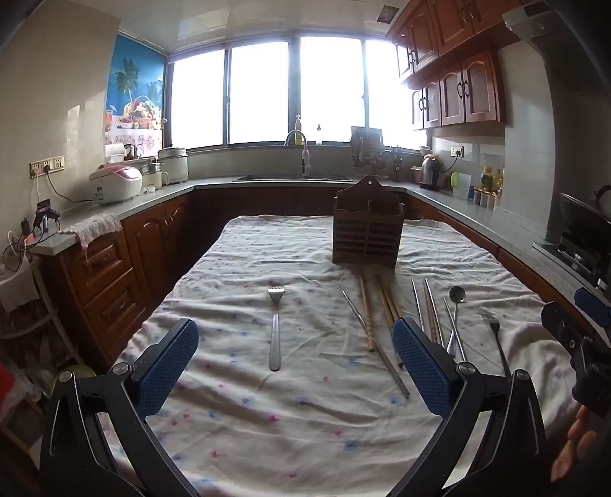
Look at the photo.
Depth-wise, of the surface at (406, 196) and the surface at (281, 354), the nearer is the surface at (281, 354).
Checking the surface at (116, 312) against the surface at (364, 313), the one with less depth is the surface at (364, 313).
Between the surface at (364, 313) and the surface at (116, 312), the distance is 1.02 metres.
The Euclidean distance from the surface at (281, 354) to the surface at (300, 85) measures 2.27 metres.
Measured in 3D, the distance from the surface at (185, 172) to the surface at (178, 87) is 1.12 metres.
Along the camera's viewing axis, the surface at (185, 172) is 1.74 metres out.
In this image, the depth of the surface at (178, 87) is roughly 1.82 metres.
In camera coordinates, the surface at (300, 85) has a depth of 1.81 metres.
